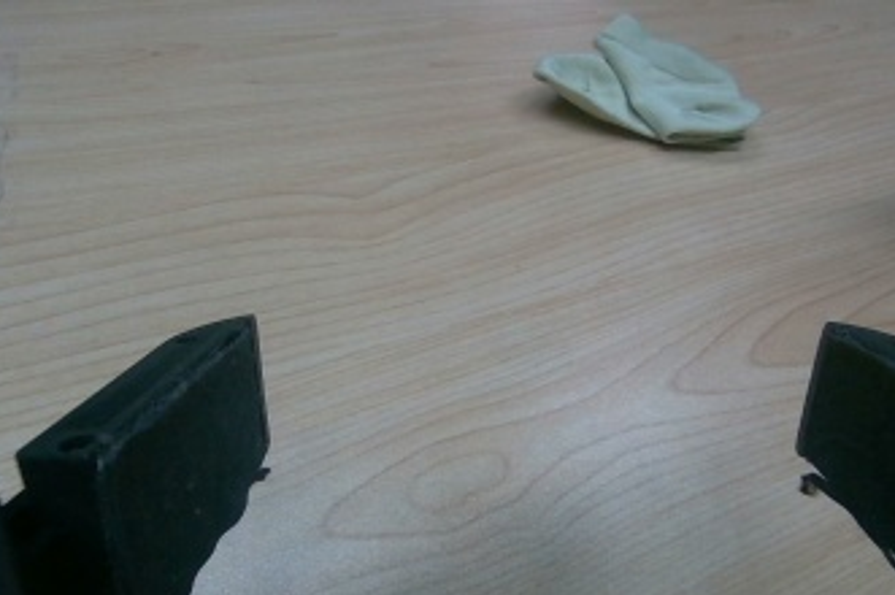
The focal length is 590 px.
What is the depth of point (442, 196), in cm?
21.9
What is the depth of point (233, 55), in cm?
30.0
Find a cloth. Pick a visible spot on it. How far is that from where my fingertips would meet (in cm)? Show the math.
Where the fingertips would meet: pixel (528, 364), depth: about 11.4 cm
Cloth: pixel (647, 87), depth: about 27.5 cm
Ahead = object depth - fingertip depth = 27.5 - 11.4 = 16.1 cm
Right of the fingertips: about 7.0 cm
Down from the fingertips: about -11.9 cm
Straight-line distance = sqrt(ahead^2 + right^2 + down^2) = sqrt(16.1^2 + 7.0^2 + (-11.9)^2) = 21.2 cm
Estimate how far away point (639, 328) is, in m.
0.177
